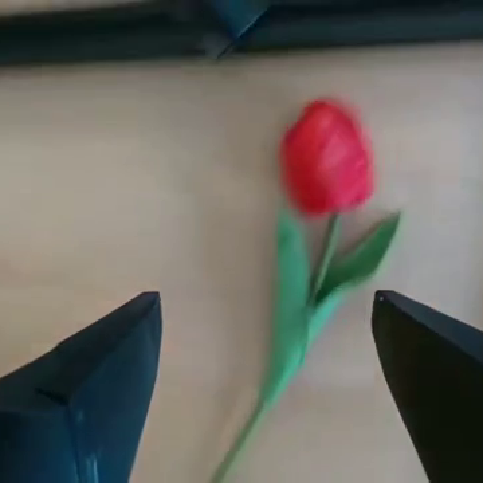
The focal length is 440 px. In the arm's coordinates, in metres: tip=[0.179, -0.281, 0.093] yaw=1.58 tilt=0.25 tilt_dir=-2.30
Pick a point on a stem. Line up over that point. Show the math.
Stem: pixel (333, 232)
Where the gripper would land: (286, 232)
Gap right in the image ~ 0.023 m
Gap up in the image ~ 0.001 m
Image right, in the arm's axes = (cos(yaw), sin(yaw)) = (cos(1.58), sin(1.58)) = (-0.009, 1.000)
Image up, in the arm's axes = (-sin(yaw), cos(yaw)) = (-1.000, -0.009)
Move = gap right * image right + gap up * image up = 0.023 * (-0.009, 1.000) + 0.001 * (-1.000, -0.009) = (-0.001, 0.023) m
New position = tip + move = (0.179, -0.281) + (-0.001, 0.023) = (0.178, -0.258) m
Length of the move = sqrt((-0.001)**2 + 0.023**2) = 0.023 m
Already lined up (within 0.02 m)? 0.023 >= 0.02, so no
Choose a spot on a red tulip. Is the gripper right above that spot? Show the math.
Red tulip: pixel (326, 156)
Where the gripper would land: (286, 232)
Gap right in the image ~ 0.017 m
Gap up in the image ~ 0.038 m
Image right, in the arm's axes = (cos(yaw), sin(yaw)) = (cos(1.58), sin(1.58)) = (-0.009, 1.000)
Image up, in the arm's axes = (-sin(yaw), cos(yaw)) = (-1.000, -0.009)
Move = gap right * image right + gap up * image up = 0.017 * (-0.009, 1.000) + 0.038 * (-1.000, -0.009) = (-0.038, 0.017) m
New position = tip + move = (0.179, -0.281) + (-0.038, 0.017) = (0.141, -0.264) m
Length of the move = sqrt((-0.038)**2 + 0.017**2) = 0.042 m
Lined up (within 0.02 m)? 0.042 >= 0.02, so no
